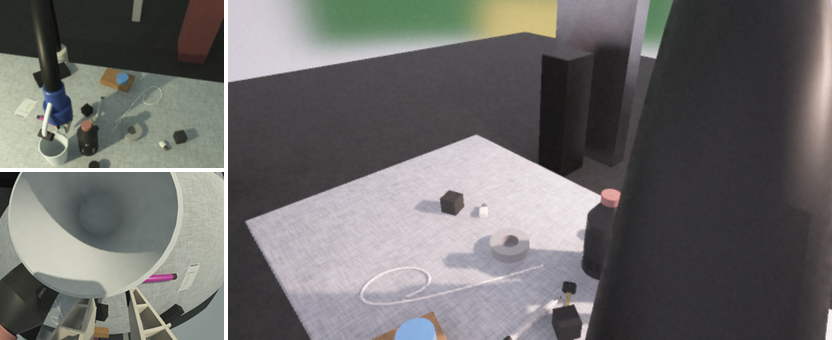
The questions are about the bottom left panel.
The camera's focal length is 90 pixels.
how far forward must the claw go to be level with the card
(A) 22 mm
(B) 45 mm
Answer: B
Need the left-right offset of the cup wrt the fingertips.
(A) 37 mm right
(B) 37 mm left
Answer: B
Robot, how far are your fingertips from the marker at <161, 277>?
(A) 305 mm
(B) 536 mm
(C) 98 mm
(D) 173 mm
Answer: C
Tell me whether the jaws would still fall short of the cup once pushed 60 mm along their axis.
(A) No
(B) Yes
Answer: A
Is the box at <172, 313> further left than the gripper is?
(A) Yes
(B) No
Answer: B
how much sideways and how much vertical for the gripper to target the card
(A) 195 mm left, then 49 mm down
(B) 195 mm left, then 49 mm up
(C) 195 mm right, then 49 mm down
(D) 195 mm right, then 49 mm up
Answer: C
